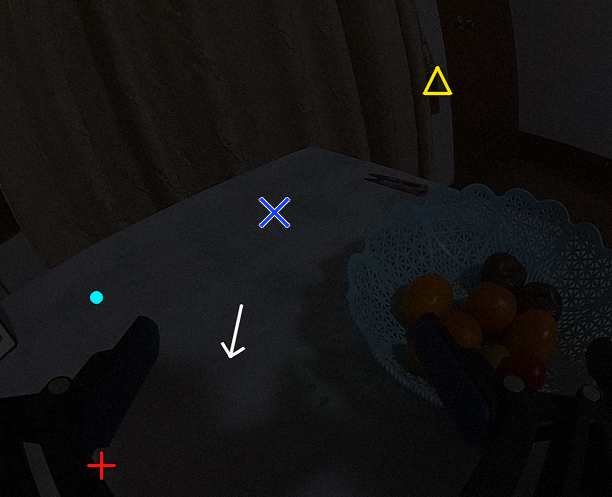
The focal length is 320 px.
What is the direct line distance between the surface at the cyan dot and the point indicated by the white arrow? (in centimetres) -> Roughly 23.2 cm
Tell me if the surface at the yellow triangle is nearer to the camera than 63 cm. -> No
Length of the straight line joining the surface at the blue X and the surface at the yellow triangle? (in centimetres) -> Roughly 110.1 cm
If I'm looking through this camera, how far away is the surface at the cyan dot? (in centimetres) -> Roughly 34.6 cm
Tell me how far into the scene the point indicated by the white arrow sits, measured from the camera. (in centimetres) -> Roughly 24.8 cm
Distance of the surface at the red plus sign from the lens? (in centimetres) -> Roughly 16.8 cm
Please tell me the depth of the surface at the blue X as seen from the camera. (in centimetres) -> Roughly 42.1 cm
